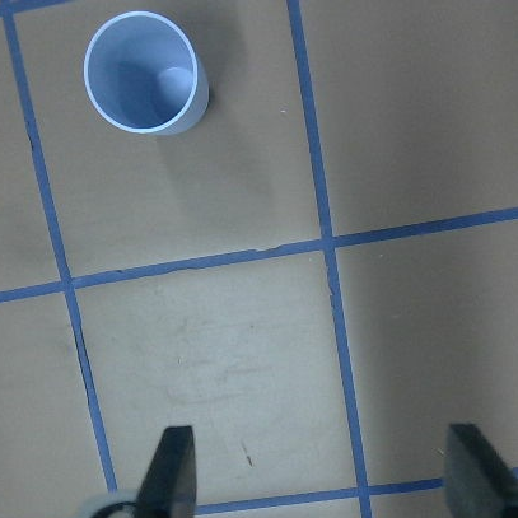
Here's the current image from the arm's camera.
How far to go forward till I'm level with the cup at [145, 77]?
368 millimeters
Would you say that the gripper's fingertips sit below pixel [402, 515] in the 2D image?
no
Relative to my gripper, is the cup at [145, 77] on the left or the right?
left
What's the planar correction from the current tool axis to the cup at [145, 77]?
130 millimeters left, then 153 millimeters up
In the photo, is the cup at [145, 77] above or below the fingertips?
above
